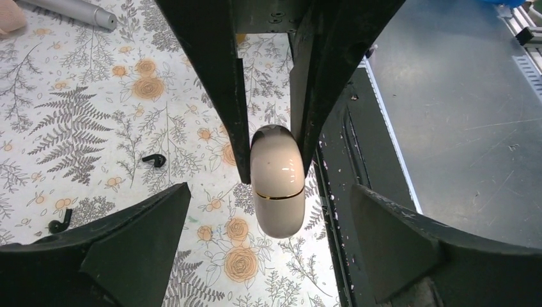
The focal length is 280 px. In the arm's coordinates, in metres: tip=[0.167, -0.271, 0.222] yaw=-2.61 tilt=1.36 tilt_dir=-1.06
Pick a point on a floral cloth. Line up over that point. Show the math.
Floral cloth: pixel (106, 105)
Spot straight below the gripper: (268, 191)
Gap right in the picture ≈ -0.215 m
Gap up in the picture ≈ 0.194 m
Picture right, in the arm's axes = (cos(yaw), sin(yaw)) = (cos(-2.61), sin(-2.61)) = (-0.862, -0.507)
Picture up, in the arm's axes = (-sin(yaw), cos(yaw)) = (0.507, -0.862)
Move = gap right · picture right + gap up · picture up = -0.215 · (-0.862, -0.507) + 0.194 · (0.507, -0.862) = (0.284, -0.058) m
Target = tip + move = (0.167, -0.271) + (0.284, -0.058) = (0.451, -0.329) m
Distance to move = √(0.284² + (-0.058)²) = 0.290 m
Lined up to begin with (within 0.02 m)? 0.290 ≥ 0.02, so no
